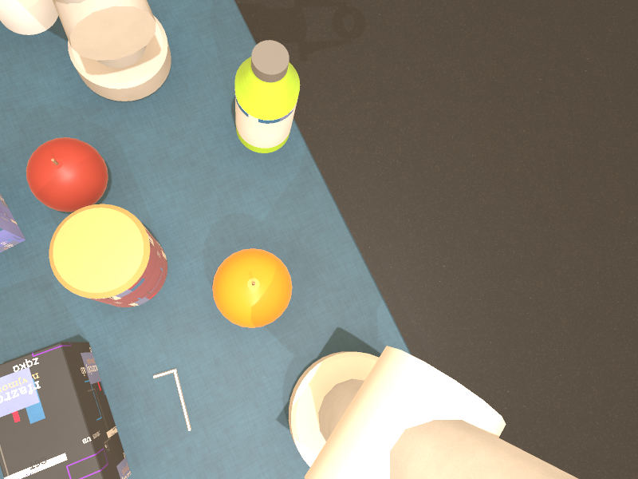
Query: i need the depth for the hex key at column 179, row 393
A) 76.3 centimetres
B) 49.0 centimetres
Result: B
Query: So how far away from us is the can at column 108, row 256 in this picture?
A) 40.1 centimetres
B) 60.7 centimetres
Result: A
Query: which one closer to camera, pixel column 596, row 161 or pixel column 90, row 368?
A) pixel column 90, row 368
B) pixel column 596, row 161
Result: A
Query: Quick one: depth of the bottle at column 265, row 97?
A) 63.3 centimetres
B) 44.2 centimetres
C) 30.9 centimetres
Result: B
